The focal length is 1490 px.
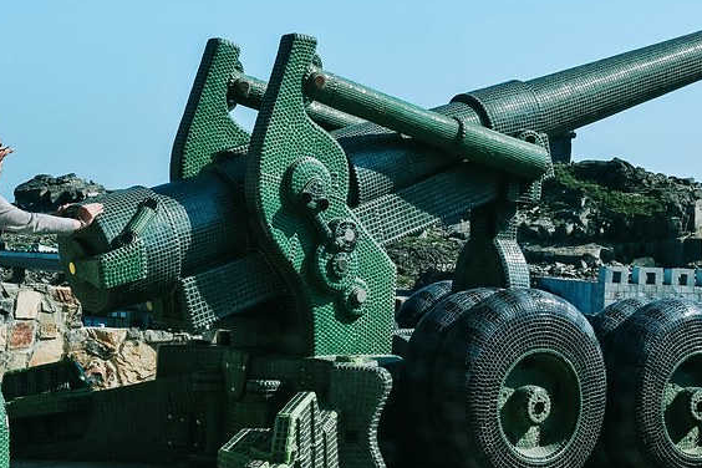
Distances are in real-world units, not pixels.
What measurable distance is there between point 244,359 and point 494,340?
1.33m

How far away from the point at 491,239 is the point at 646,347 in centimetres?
122

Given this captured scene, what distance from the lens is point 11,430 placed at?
8100 mm

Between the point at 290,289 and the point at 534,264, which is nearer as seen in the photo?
the point at 290,289

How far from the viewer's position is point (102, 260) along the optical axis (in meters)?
7.06

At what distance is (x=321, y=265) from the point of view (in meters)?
7.64

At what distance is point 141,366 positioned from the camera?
10.7 meters

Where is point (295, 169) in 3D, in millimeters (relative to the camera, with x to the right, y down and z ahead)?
(-282, -326, 7560)

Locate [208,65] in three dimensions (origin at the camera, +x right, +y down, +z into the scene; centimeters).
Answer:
(-79, -93, 819)

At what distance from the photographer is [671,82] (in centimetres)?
964

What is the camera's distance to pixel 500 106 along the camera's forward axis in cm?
882

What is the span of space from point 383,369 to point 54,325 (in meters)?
3.92

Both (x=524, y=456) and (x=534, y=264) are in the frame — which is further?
(x=534, y=264)

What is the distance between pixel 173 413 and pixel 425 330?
147cm

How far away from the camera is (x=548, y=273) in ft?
186

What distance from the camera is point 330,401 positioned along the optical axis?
7.39m

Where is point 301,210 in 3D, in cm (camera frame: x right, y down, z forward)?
(-25, -12, 760)

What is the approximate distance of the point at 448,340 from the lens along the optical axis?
7.61 metres

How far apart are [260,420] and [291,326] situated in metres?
0.51

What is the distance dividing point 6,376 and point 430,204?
103 inches
